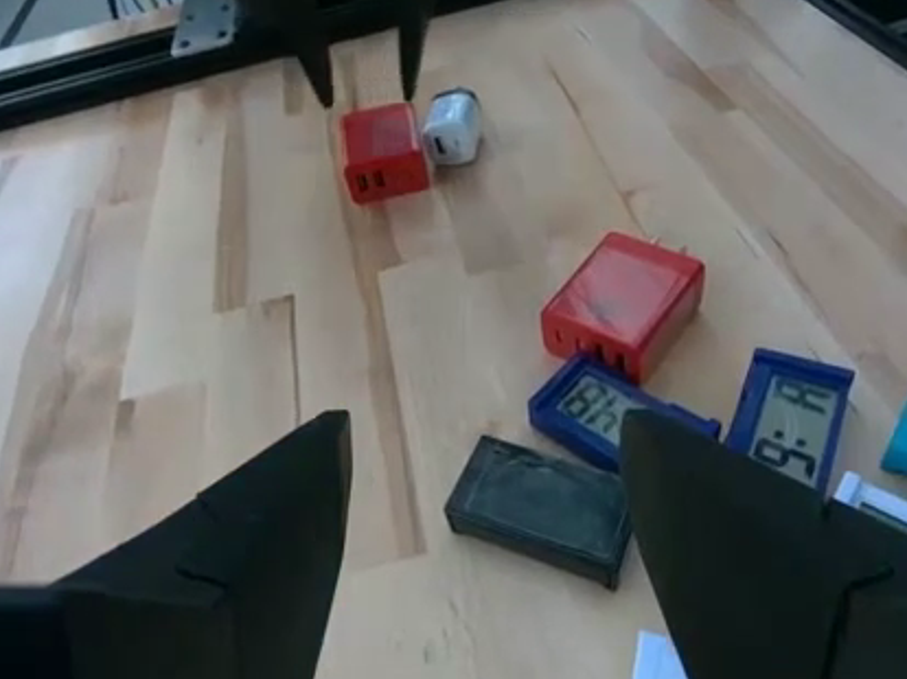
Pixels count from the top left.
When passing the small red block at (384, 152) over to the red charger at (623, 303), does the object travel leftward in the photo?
no
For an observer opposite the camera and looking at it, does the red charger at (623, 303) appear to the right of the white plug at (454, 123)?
no
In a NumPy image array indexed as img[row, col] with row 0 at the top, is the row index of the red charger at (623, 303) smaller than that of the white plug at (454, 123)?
no
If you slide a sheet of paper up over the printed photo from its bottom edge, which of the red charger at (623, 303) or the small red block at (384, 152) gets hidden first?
the red charger
